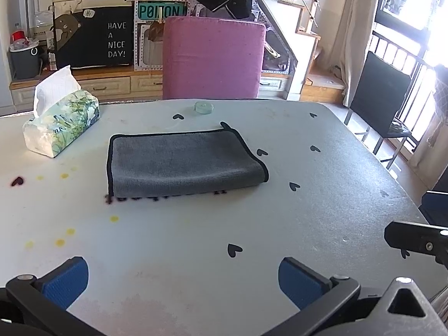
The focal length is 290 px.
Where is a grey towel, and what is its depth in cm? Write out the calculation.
Pixel: (210, 160)
Endpoints: (106, 168), (251, 153)
Apparent size = √((251 - 106)² + (168 - 153)²) = 146 px
Real size ≈ 29.0 cm
Depth = focal length · real size / apparent size = 290 · 29.0 / 146 = 57.6 cm
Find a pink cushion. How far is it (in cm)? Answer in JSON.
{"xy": [210, 57], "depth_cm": 184.5}
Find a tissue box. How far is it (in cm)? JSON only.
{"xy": [49, 132], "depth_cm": 51.2}
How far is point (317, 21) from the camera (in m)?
2.183
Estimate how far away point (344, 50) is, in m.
2.431
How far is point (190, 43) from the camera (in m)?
1.748
